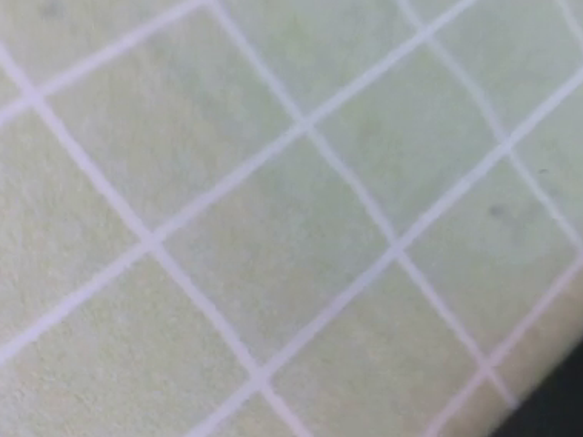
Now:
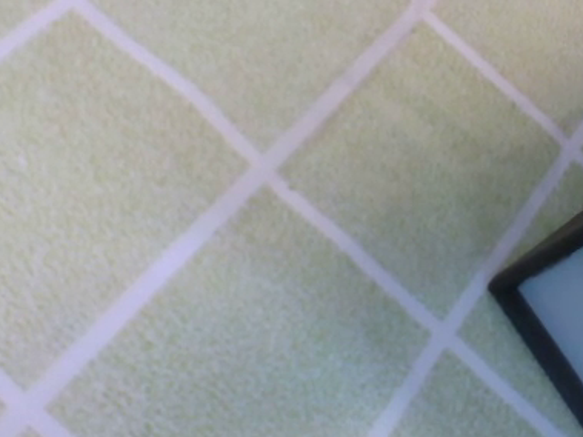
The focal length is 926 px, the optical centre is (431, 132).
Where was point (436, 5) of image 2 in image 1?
[411, 246]
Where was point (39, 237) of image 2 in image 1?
[105, 426]
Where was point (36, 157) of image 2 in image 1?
[111, 366]
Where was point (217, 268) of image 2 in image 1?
out of view
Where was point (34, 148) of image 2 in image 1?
[111, 359]
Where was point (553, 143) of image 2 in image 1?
[478, 364]
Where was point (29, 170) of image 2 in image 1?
[106, 375]
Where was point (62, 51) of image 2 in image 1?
[138, 283]
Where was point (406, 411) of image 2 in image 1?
out of view
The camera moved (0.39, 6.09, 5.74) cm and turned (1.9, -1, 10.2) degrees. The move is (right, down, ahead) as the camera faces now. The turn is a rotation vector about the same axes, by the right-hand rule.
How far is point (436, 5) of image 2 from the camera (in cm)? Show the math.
Match in image 1: (411, 246)
Lens distortion: small
Without the rotation = (411, 246) rotated by (-1.9, 1, -10.2) degrees = (450, 277)
Shift in y = 277 - 5 = 272 px
Pixels from centre = 277 - 132 = 145 px
Depth = (focal length · move down - pixels from centre · move ahead) / shift = (926 · 6.09 - 145 · 5.74) / 272 = (5639.34 - 832.3) / 272 = 4807.04 / 272 = 17.7 cm
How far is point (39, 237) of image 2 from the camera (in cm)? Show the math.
Match in image 1: (105, 426)
Lens distortion: small
Without the rotation = (105, 426) rotated by (-1.9, 1, -10.2) degrees = (179, 511)
Shift in y = 511 - 237 = 274 px
Pixels from centre = 511 - 132 = 379 px
Depth = (focal length · move down - pixels from centre · move ahead) / shift = (926 · 6.09 - 379 · 5.74) / 274 = (5639.34 - 2175.46) / 274 = 3463.88 / 274 = 12.6 cm
